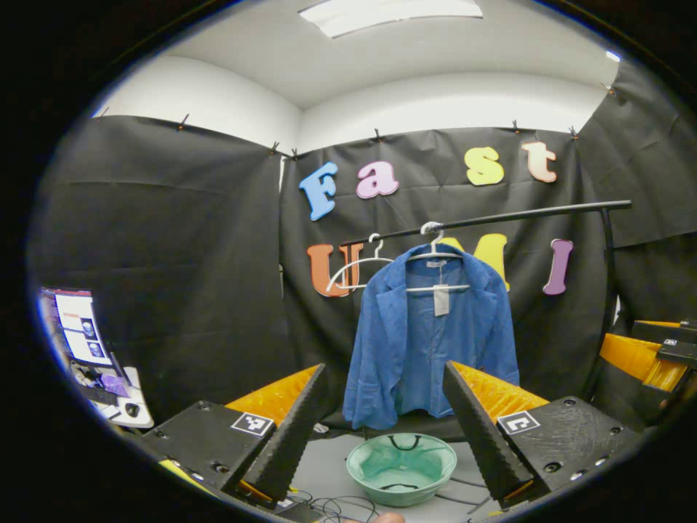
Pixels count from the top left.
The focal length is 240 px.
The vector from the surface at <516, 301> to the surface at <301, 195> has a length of 1.273 m.
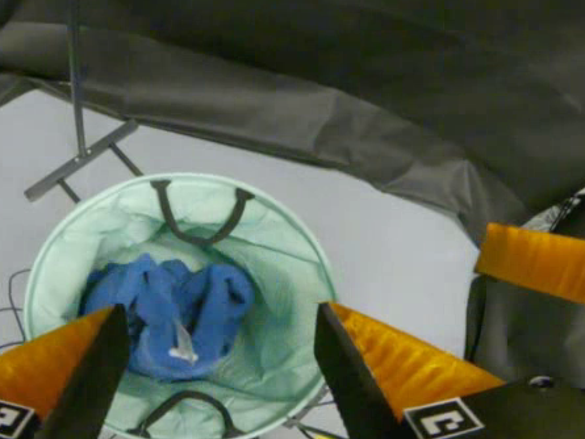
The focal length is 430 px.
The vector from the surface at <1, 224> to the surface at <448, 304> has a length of 1.127 m.
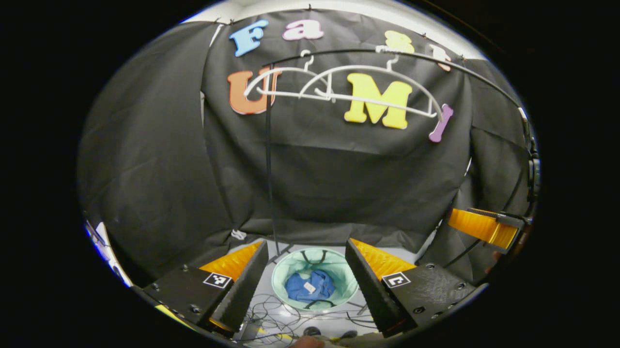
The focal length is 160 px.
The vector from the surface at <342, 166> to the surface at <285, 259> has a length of 0.579 m.
